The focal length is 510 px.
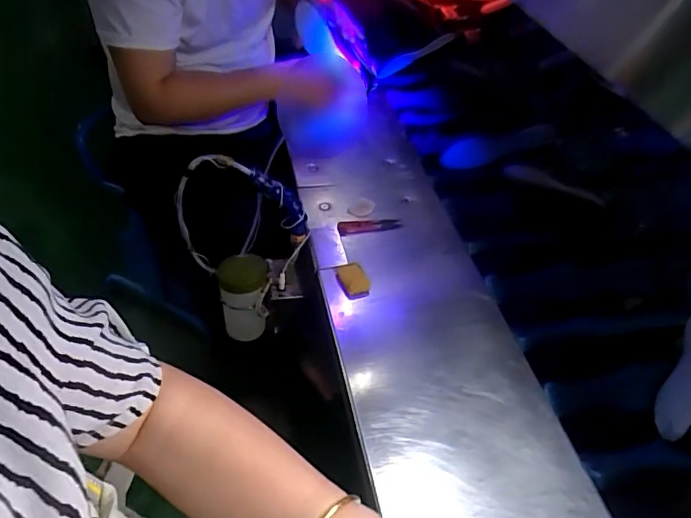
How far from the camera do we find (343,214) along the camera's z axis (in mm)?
832

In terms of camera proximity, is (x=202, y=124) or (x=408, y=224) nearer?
(x=408, y=224)

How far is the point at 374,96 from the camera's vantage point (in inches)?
44.66

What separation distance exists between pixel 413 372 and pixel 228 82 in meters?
0.581

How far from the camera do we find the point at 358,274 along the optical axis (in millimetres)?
716

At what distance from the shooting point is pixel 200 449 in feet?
1.042

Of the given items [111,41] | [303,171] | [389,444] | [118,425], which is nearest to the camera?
[118,425]

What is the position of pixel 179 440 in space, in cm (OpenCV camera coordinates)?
(-10.5, 11.5, 31.9)

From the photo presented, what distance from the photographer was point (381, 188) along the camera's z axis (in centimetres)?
90.4

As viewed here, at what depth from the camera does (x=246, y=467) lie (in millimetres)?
315

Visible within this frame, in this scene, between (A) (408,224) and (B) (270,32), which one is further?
(B) (270,32)

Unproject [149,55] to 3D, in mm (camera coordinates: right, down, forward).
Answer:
(-304, -317, 779)

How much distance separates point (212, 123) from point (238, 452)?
0.759 m

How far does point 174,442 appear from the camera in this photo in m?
0.320

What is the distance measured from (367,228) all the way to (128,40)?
477mm

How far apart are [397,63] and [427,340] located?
823mm

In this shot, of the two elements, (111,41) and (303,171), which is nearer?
(111,41)

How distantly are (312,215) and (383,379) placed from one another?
12.08 inches

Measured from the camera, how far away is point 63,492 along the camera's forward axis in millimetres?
180

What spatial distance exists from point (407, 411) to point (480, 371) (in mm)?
113

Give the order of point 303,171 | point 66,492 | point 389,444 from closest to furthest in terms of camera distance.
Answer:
point 66,492
point 389,444
point 303,171

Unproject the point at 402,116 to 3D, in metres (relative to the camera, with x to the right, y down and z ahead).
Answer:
(0.126, -0.318, 1.148)

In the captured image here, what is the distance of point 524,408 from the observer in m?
0.620
